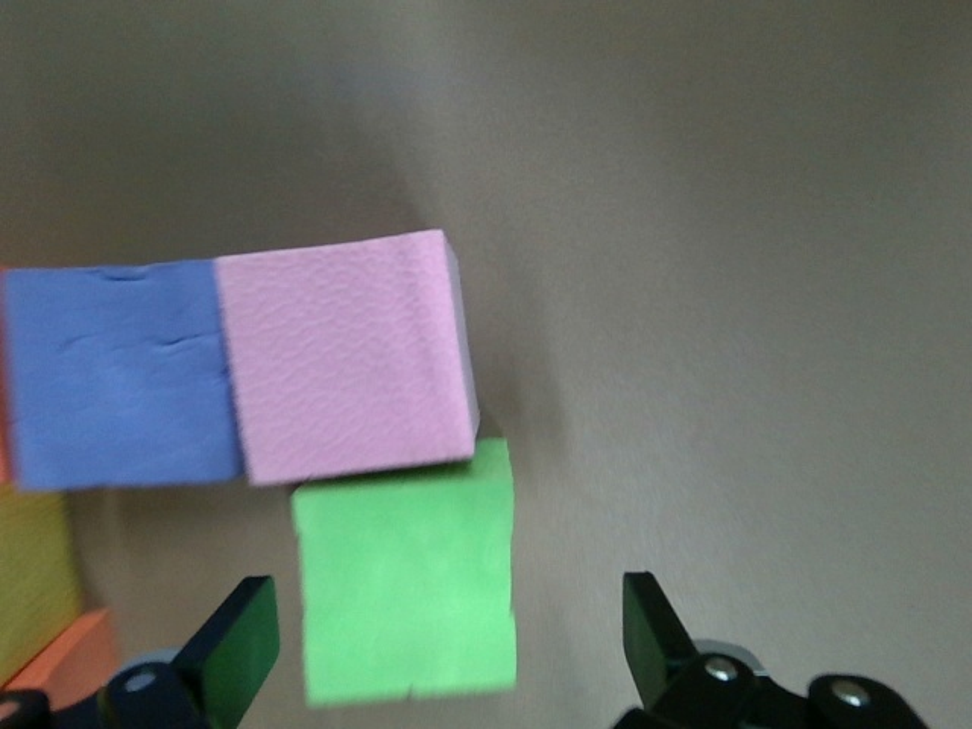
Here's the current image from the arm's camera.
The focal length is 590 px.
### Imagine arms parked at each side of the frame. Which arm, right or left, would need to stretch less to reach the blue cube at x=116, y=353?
Left.

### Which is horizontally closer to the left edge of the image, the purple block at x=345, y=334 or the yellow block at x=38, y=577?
The yellow block.

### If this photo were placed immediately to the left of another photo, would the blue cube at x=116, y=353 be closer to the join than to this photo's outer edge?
No.

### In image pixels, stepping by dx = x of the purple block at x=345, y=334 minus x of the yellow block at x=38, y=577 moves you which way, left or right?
Right.

